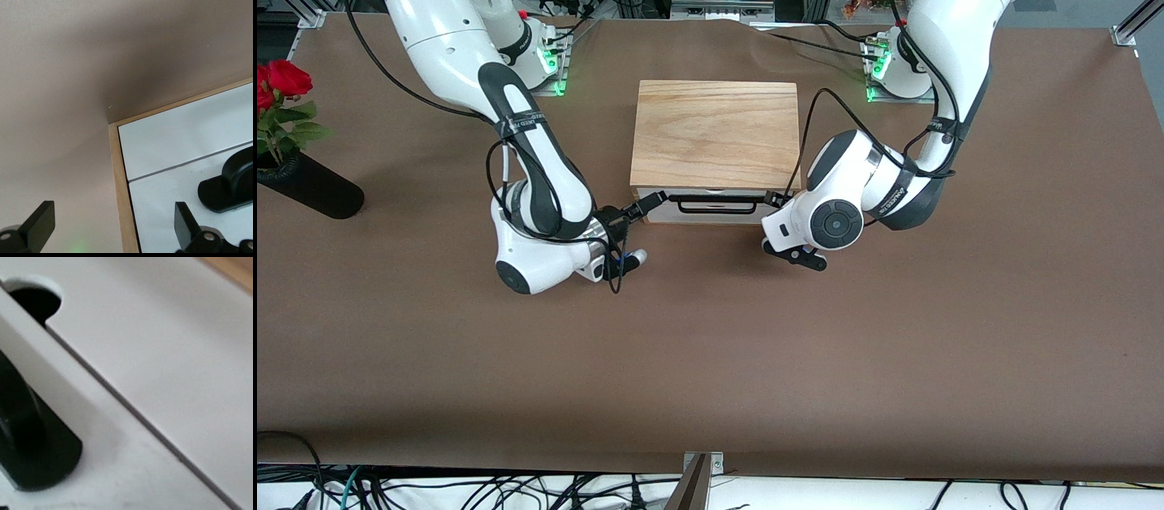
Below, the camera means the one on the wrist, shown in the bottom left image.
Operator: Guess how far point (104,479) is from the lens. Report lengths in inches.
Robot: 7.2 inches
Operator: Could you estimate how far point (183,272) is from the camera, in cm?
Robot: 25.9 centimetres
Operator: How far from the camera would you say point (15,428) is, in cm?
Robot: 18.4 centimetres
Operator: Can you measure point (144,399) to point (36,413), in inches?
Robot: 1.9 inches
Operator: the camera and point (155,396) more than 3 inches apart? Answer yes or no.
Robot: Yes
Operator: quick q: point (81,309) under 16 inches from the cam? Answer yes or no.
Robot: Yes
